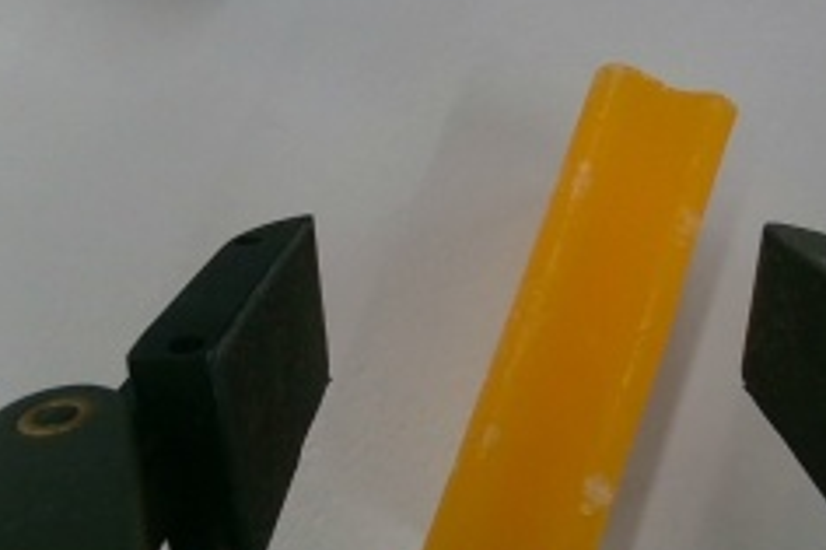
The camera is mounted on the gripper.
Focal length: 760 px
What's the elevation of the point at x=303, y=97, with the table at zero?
About 0.0 cm
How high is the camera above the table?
About 19.4 cm
